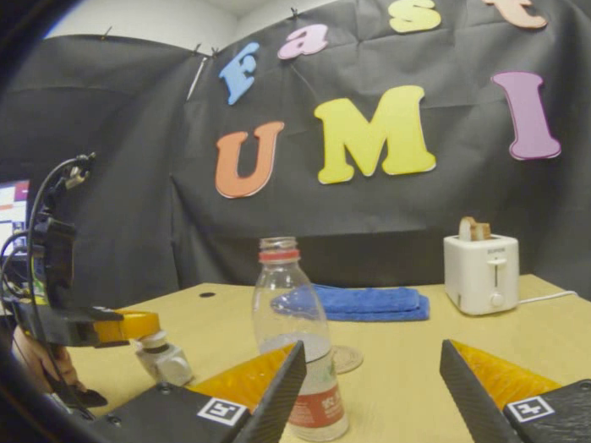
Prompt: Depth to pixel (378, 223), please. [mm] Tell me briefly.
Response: Close to 745 mm.

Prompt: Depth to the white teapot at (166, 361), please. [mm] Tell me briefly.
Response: Close to 303 mm.

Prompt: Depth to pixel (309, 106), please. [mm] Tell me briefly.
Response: Close to 907 mm.

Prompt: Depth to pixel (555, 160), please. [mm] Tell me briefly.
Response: Close to 451 mm.

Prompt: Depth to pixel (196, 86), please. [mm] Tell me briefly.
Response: Close to 1378 mm.

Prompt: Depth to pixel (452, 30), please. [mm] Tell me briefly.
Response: Close to 617 mm.

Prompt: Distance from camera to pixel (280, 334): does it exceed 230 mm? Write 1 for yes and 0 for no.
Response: 0

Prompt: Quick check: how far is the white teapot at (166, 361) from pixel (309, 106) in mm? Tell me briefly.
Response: About 938 mm, straight-line.

